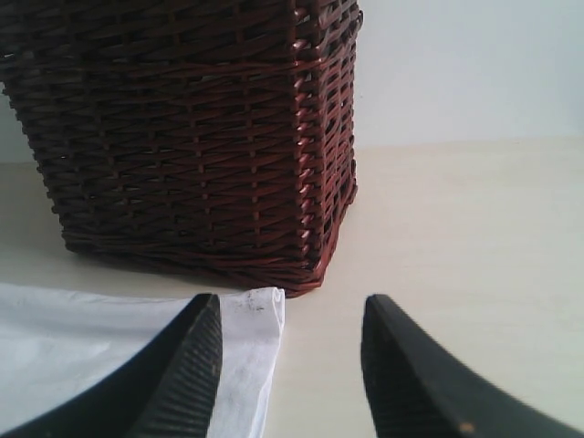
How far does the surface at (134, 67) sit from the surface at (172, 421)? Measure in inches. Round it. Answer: 12 in
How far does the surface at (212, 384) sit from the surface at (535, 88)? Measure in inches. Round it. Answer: 27 in
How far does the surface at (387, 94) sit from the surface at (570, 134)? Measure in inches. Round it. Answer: 11 in
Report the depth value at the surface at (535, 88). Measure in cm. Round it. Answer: 64 cm
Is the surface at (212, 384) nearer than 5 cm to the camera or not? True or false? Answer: false
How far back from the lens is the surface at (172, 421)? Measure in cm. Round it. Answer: 8 cm
